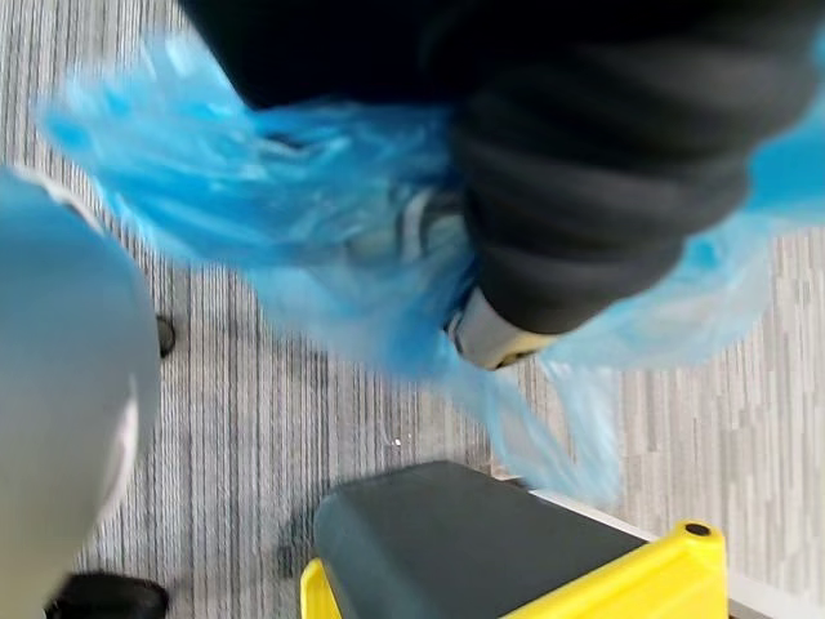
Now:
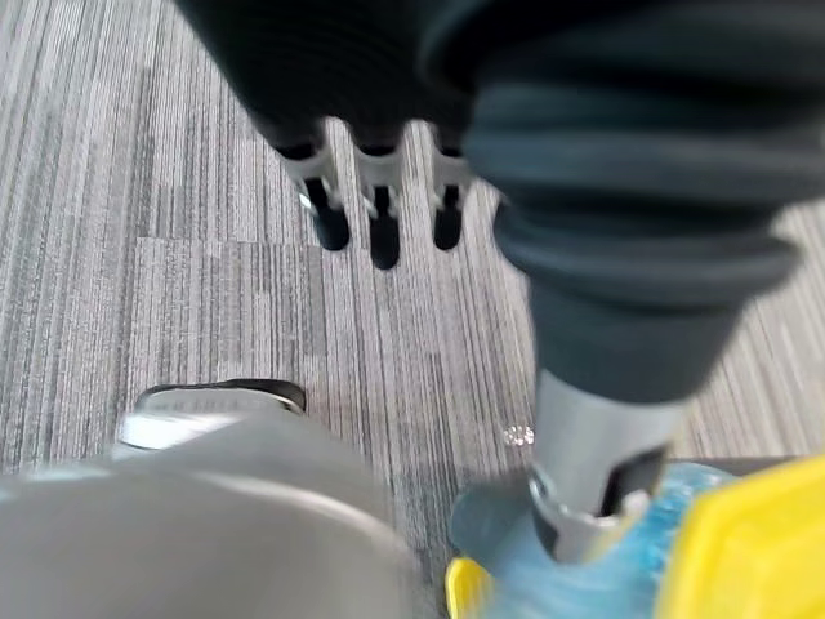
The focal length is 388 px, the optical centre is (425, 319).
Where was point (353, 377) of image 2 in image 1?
[223, 380]
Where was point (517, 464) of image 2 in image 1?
[395, 462]
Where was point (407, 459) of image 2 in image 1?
[278, 461]
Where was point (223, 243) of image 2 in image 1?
hidden
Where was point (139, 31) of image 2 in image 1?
out of view
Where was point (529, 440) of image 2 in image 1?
[410, 438]
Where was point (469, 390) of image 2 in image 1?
[354, 391]
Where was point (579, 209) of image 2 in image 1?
on the gripper
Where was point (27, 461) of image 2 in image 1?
out of view
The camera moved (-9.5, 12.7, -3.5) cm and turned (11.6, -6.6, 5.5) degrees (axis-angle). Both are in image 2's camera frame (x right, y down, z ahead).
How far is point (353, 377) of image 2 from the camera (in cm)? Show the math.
In image 1: (223, 380)
Lens distortion: small
Without the rotation = (223, 380) rotated by (-11.6, 6.6, -5.5) degrees = (278, 476)
Parallax in y = 476 - 377 = 99 px
Pixels from centre = 476 - 319 = 157 px
Depth = (focal length * move down - pixels from centre * move ahead) / parallax = (388 * 12.7 - 157 * (-3.5)) / 99 = (4927.6 - (-549.5)) / 99 = 5477.1 / 99 = 55.3 cm
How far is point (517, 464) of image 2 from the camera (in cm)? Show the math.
In image 1: (395, 462)
Lens distortion: small
Without the rotation = (395, 462) rotated by (-11.6, 6.6, -5.5) degrees = (458, 560)
Parallax in y = 560 - 464 = 96 px
Pixels from centre = 560 - 319 = 241 px
Depth = (focal length * move down - pixels from centre * move ahead) / parallax = (388 * 12.7 - 241 * (-3.5)) / 96 = (4927.6 - (-843.5)) / 96 = 5771.1 / 96 = 60.1 cm
